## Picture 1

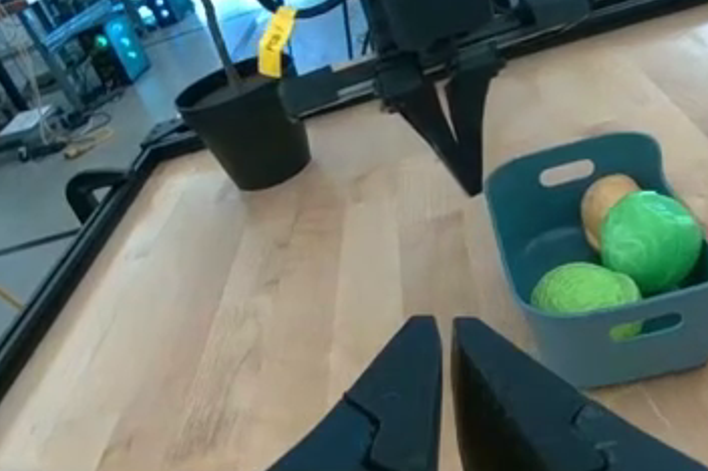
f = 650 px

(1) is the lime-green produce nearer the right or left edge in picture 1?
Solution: right
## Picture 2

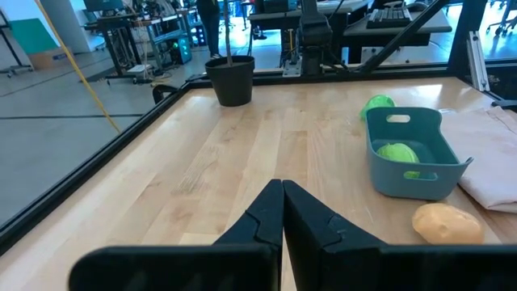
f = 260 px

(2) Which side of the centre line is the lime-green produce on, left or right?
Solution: right
